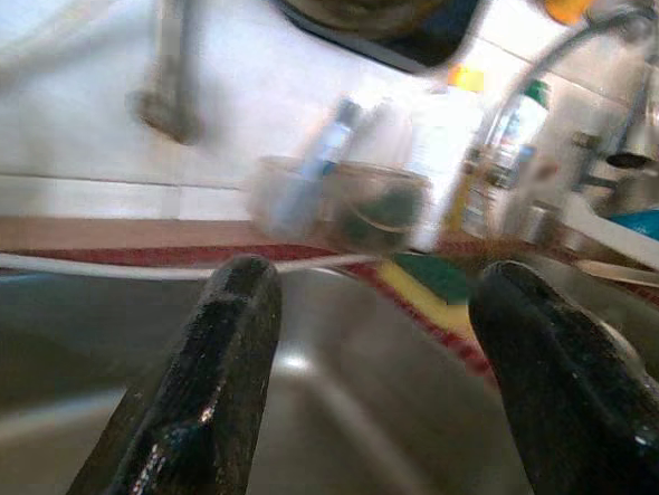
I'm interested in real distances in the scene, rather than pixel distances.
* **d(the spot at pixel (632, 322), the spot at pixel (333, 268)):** 0.54 metres.
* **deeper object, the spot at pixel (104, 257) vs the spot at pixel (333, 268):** The spot at pixel (333, 268).
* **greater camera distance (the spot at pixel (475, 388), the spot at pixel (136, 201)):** The spot at pixel (136, 201).
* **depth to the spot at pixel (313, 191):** 0.48 metres.
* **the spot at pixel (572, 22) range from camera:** 0.65 metres.
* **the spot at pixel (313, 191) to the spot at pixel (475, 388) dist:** 0.25 metres.
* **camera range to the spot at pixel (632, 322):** 0.70 metres.
